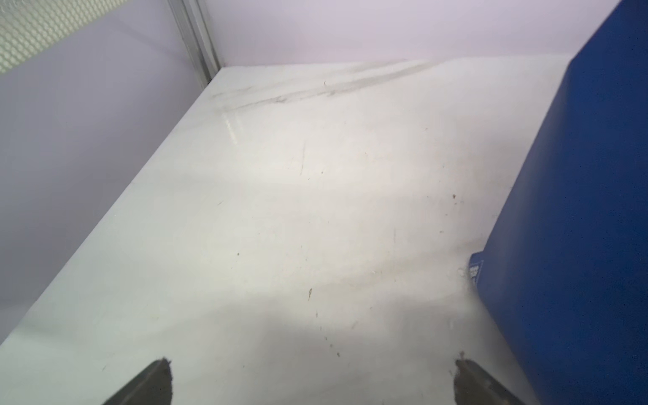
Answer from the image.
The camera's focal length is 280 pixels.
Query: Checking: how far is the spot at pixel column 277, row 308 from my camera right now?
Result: 0.176 metres
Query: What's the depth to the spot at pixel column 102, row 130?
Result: 0.284 metres
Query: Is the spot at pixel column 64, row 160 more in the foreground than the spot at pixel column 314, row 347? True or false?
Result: false
